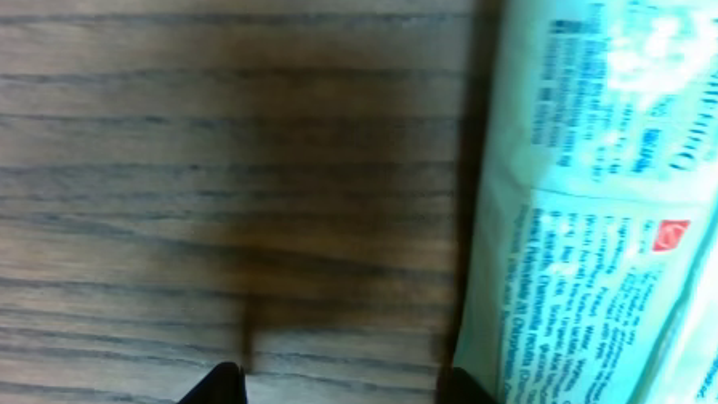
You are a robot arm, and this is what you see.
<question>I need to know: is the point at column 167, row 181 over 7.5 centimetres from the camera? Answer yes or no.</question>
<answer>yes</answer>
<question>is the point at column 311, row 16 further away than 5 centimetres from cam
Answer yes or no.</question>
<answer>yes</answer>
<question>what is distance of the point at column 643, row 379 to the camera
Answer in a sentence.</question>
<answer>As far as I can tell, the point at column 643, row 379 is 10.4 centimetres from the camera.</answer>
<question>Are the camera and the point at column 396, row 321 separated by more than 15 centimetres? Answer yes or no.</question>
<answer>no</answer>
